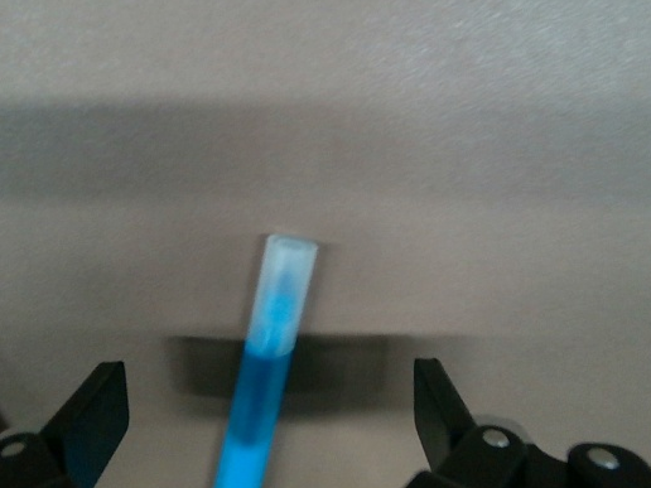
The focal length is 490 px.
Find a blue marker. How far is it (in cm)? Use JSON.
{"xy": [288, 264], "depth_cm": 14.9}
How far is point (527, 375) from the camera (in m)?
0.16
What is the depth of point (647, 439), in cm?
16.3
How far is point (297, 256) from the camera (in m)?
0.15
